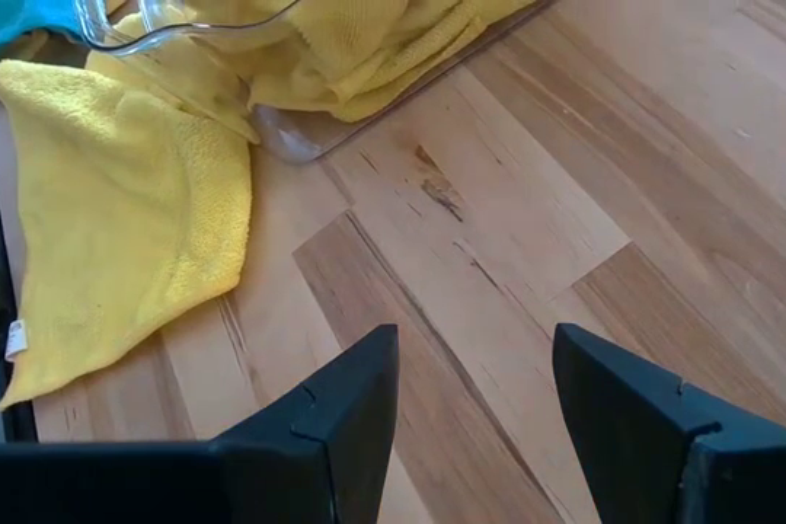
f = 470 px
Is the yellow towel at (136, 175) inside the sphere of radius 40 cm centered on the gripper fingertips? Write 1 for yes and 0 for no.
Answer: 1
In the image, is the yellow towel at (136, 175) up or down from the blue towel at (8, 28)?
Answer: down
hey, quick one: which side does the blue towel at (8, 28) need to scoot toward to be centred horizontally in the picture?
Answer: right
